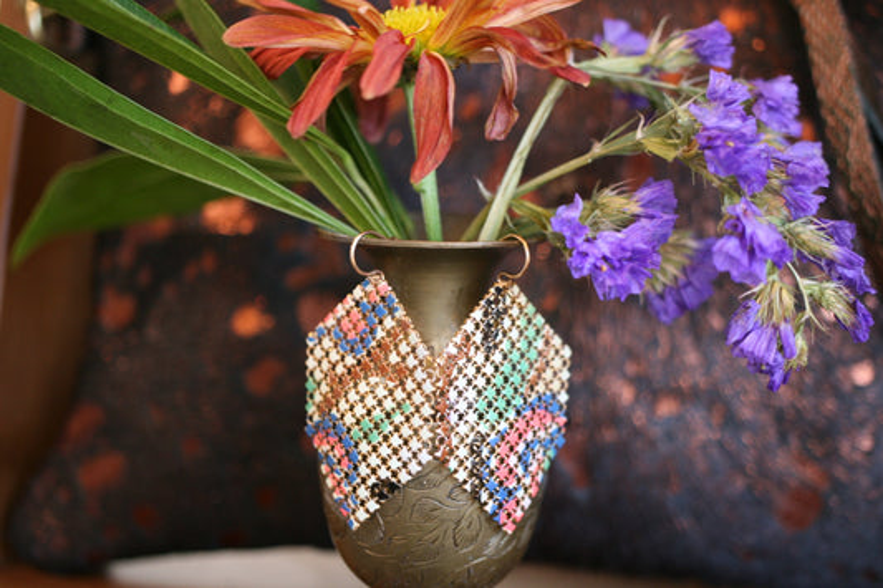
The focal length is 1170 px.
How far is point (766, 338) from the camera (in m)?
0.292
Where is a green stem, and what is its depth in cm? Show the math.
Location: (519, 163)
Edges: (484, 239), (559, 78)
Size in pixels = √((559 - 484)² + (239 - 78)²) = 178 px
Actual size ≈ 4.8 cm
Depth = focal length × actual size / size in pixels = 1170 × 4.8 / 178 = 31.6 cm
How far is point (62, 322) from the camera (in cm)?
43.4
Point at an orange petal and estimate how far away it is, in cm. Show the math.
Location: (433, 113)
Edges: (423, 178), (436, 53)
Size in pixels = √((436 - 423)² + (178 - 53)²) = 126 px
Actual size ≈ 3.0 cm
Depth = focal length × actual size / size in pixels = 1170 × 3.0 / 126 = 27.9 cm
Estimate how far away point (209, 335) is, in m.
0.413
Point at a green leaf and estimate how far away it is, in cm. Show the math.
Location: (120, 196)
Edges: (27, 222), (289, 163)
Size in pixels = √((289 - 27)² + (222 - 163)²) = 269 px
Actual size ≈ 8.2 cm
Depth = focal length × actual size / size in pixels = 1170 × 8.2 / 269 = 35.7 cm
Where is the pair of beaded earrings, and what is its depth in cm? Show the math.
Location: (436, 400)
Edges: (307, 396), (565, 403)
Size in pixels = √((565 - 307)² + (403 - 396)²) = 258 px
Actual size ≈ 6.7 cm
Depth = focal length × actual size / size in pixels = 1170 × 6.7 / 258 = 30.4 cm
